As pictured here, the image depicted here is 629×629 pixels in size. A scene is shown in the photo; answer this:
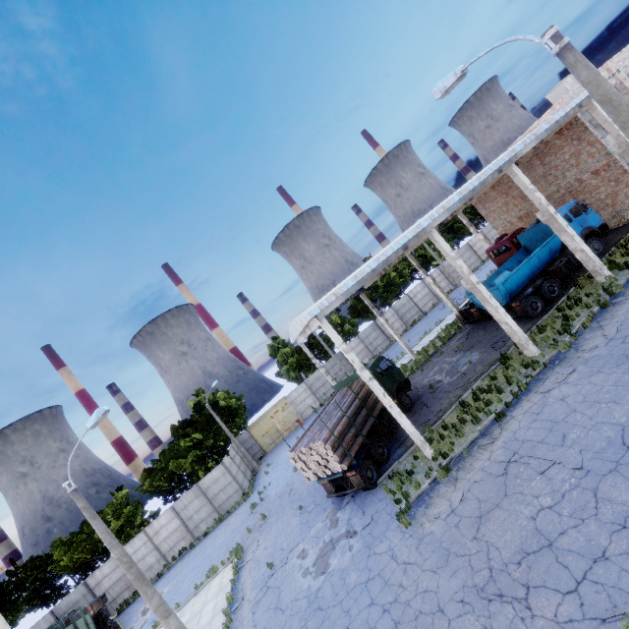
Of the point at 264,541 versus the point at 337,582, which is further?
the point at 264,541

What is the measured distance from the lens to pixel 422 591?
8750mm

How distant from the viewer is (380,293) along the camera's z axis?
42.9 meters

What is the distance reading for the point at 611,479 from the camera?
7766mm

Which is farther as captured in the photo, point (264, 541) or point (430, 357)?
point (430, 357)

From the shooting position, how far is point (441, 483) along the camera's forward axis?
11930 mm

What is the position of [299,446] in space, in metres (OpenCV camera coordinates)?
(-0.77, 6.67, 15.87)

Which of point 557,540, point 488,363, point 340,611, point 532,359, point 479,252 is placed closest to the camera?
point 557,540

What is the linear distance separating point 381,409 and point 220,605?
1272 cm

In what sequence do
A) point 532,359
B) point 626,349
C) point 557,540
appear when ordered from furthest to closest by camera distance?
1. point 532,359
2. point 626,349
3. point 557,540

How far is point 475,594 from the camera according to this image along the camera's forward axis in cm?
771

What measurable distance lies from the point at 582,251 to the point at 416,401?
12.1m

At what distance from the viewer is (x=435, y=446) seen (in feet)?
44.2

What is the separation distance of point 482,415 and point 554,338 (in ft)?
16.7

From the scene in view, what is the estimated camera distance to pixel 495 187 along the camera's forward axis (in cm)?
2652

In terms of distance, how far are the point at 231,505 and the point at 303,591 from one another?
17730 millimetres

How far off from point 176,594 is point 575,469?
24640mm

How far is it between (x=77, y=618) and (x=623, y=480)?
107 feet

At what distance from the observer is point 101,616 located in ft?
71.3

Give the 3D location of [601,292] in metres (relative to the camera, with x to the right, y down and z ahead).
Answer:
(14.22, -1.09, 15.55)

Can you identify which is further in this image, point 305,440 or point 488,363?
point 488,363

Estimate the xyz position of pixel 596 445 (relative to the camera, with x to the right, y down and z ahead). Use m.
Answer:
(7.89, 3.68, 8.81)

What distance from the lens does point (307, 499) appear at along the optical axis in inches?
746
